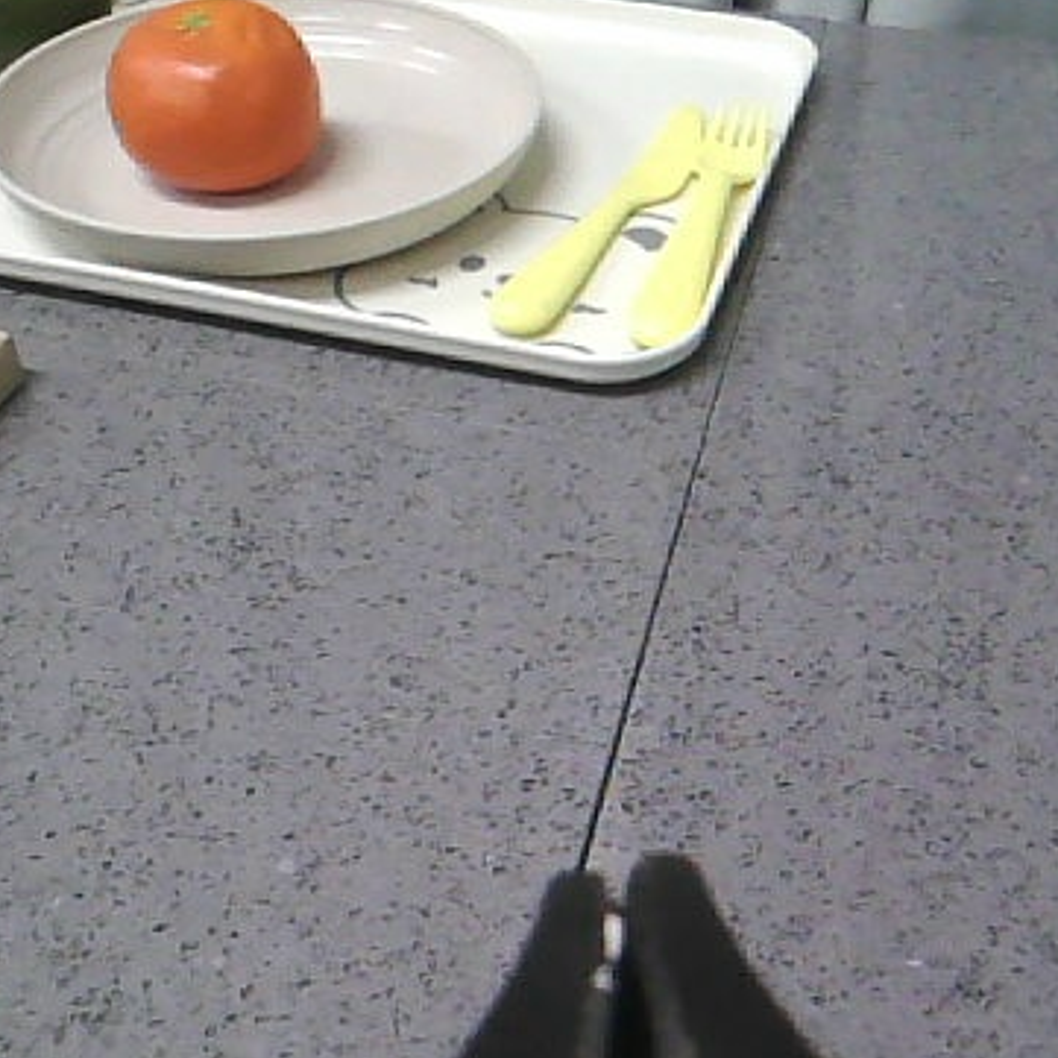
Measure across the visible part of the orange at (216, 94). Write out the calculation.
True size ≈ 6.9 cm
Endpoints: (110, 103), (317, 86)
Apparent size = √((317 − 110)² + (103 − 86)²) = 208 px
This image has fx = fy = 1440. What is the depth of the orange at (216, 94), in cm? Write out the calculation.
Distance from the camera = focal length × true size ÷ apparent size = 1440 × 6.9 ÷ 208 = 47.8 cm
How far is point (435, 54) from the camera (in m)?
0.595
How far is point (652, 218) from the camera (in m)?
0.516
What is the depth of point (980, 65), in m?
0.626
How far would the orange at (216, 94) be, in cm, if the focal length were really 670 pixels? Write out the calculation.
Distance from the camera = focal length × true size ÷ apparent size = 670 × 6.9 ÷ 208 = 22.2 cm
